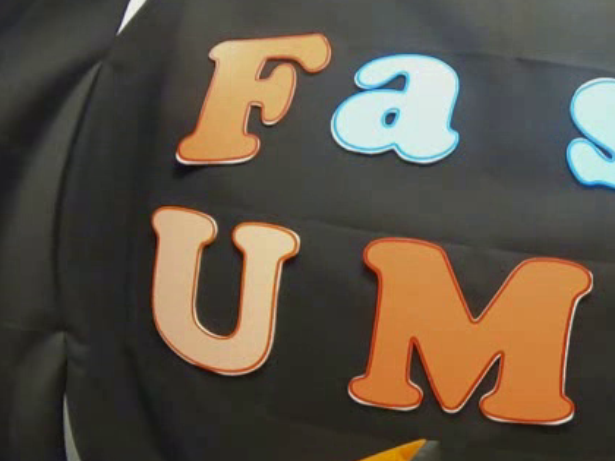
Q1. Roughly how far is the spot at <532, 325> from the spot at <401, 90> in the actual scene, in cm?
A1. 44.2 cm

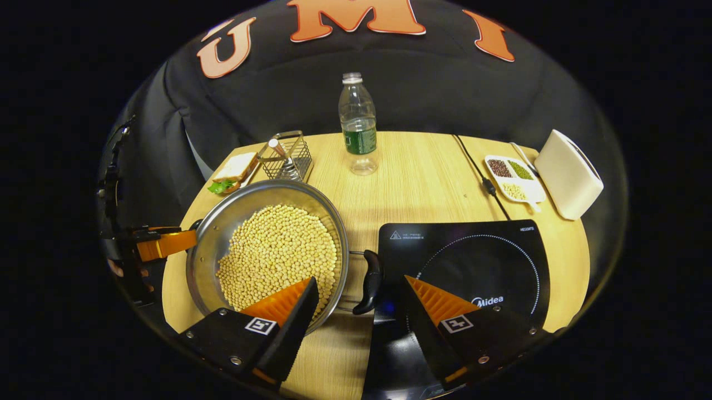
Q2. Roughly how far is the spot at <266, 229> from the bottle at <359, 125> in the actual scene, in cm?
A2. 24.2 cm

